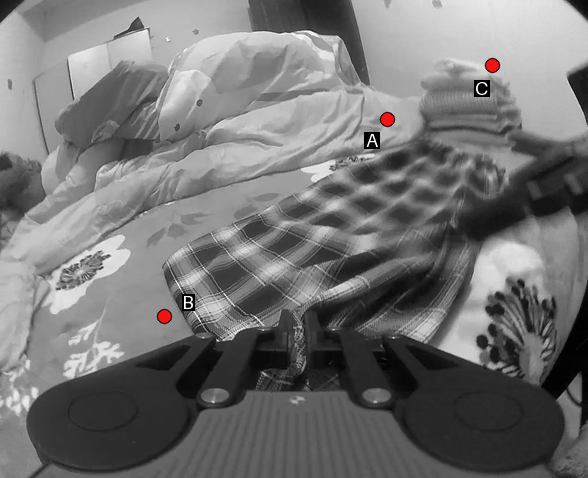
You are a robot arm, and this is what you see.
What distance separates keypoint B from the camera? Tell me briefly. 24.9 cm or so.
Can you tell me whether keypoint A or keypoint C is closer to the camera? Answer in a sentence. It looks like keypoint A is nearer.
